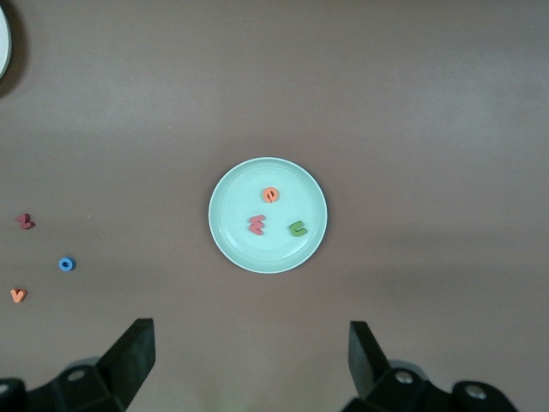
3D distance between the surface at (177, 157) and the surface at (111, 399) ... 51 centimeters
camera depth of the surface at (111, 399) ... 9 centimeters
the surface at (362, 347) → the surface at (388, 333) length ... 55 centimeters
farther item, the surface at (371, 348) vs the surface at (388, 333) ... The surface at (388, 333)
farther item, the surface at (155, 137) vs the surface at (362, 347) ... The surface at (155, 137)
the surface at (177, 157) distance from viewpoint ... 57 centimeters
